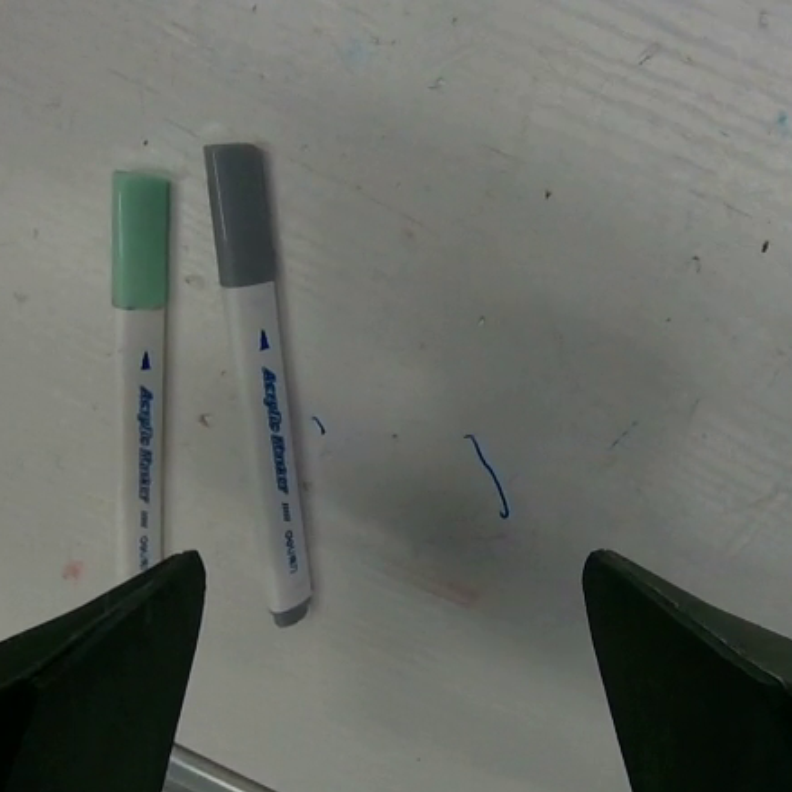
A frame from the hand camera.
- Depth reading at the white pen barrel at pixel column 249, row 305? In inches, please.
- 6.5 in
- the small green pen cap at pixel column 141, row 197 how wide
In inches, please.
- 0.5 in
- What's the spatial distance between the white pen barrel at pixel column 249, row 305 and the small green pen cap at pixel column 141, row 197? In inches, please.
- 1.4 in
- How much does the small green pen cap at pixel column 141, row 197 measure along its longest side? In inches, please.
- 1.2 in
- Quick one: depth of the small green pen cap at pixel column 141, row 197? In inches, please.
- 6.4 in
